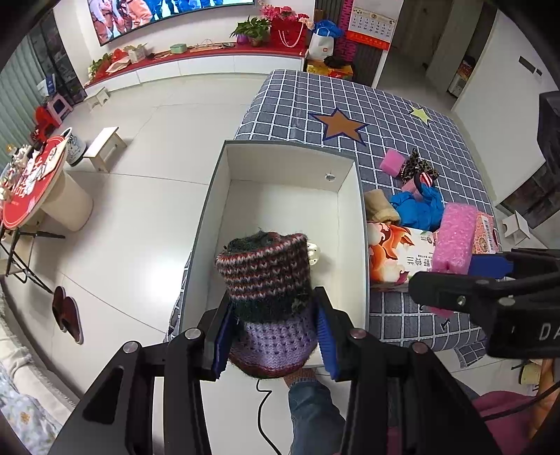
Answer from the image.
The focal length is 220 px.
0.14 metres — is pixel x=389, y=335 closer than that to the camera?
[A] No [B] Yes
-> [A]
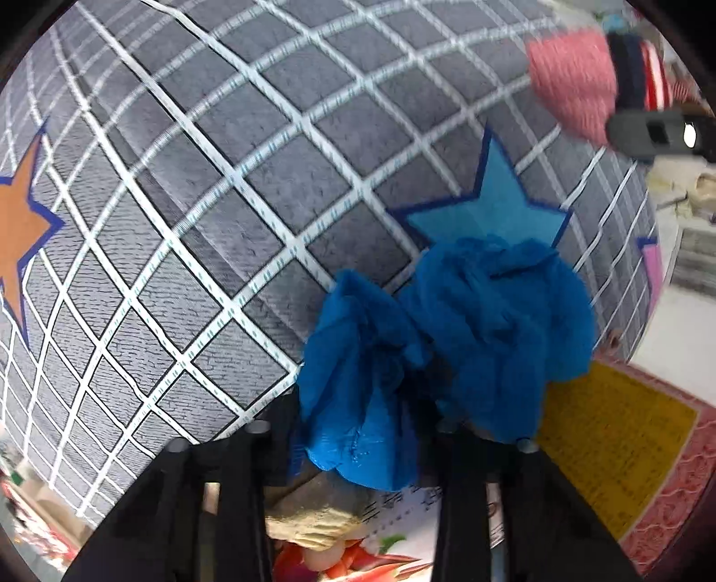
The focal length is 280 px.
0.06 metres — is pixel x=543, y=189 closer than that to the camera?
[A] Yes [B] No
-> [B]
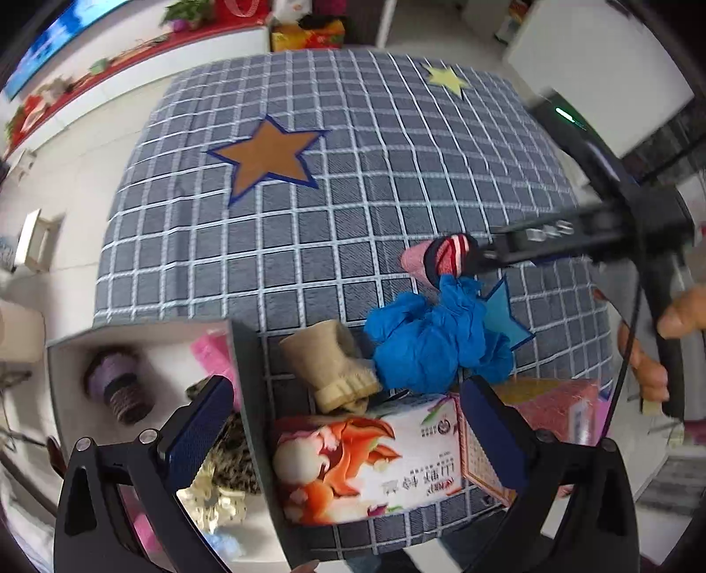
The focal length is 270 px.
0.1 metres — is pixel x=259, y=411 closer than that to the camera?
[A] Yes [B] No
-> [B]
